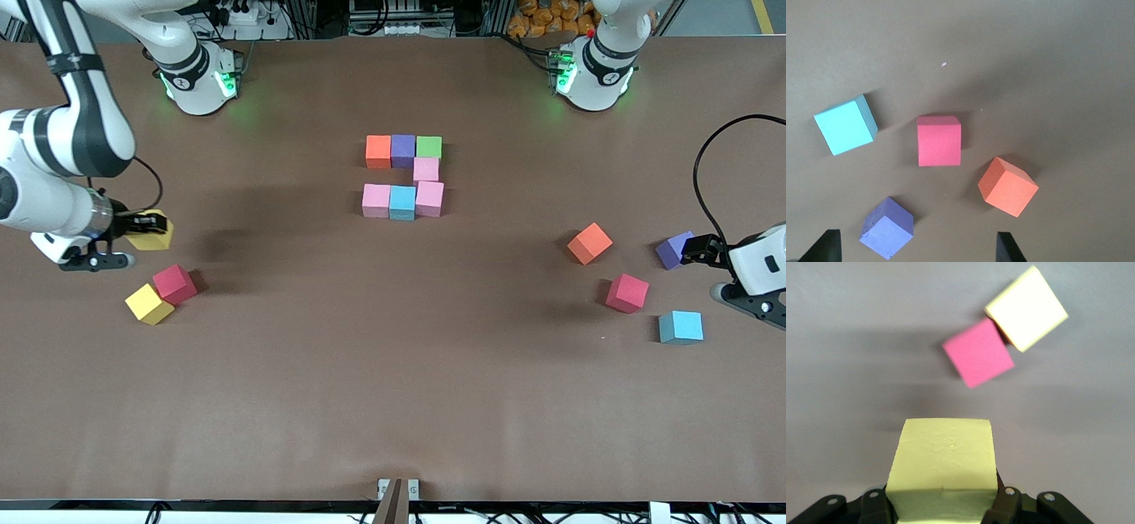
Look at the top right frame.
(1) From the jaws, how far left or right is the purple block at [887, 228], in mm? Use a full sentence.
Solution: With respect to the gripper tips, the lateral displacement of the purple block at [887, 228] is 65 millimetres left.
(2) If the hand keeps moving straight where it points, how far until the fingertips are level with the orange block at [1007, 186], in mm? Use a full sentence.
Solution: The axial distance from the jaws to the orange block at [1007, 186] is 233 millimetres.
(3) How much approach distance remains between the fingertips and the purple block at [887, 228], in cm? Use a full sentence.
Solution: Only counting the approach direction, the purple block at [887, 228] is forward of the fingertip plane by 23.5 centimetres.
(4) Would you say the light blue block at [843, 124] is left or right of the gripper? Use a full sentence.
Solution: To line up with the light blue block at [843, 124], the gripper must shift left.
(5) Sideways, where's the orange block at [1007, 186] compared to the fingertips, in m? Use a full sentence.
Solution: The side-to-side move that centers the gripper on the orange block at [1007, 186] is 0.118 metres right.
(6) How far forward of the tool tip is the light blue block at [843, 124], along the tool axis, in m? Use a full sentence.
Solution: Measured along the approach axis, the fingertips are short of the light blue block at [843, 124] by 0.188 metres.
